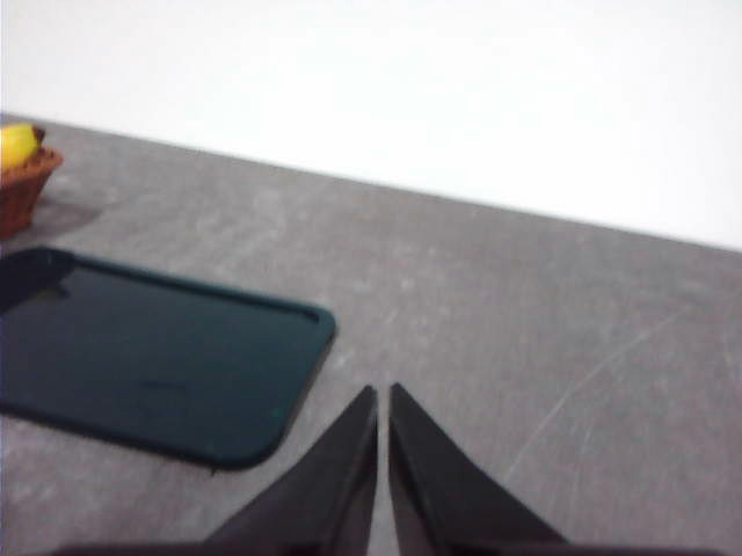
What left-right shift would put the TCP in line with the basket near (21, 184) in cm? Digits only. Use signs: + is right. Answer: -29.7
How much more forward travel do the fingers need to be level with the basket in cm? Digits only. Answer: 32.8
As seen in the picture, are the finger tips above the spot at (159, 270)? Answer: no
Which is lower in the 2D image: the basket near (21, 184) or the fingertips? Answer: the fingertips
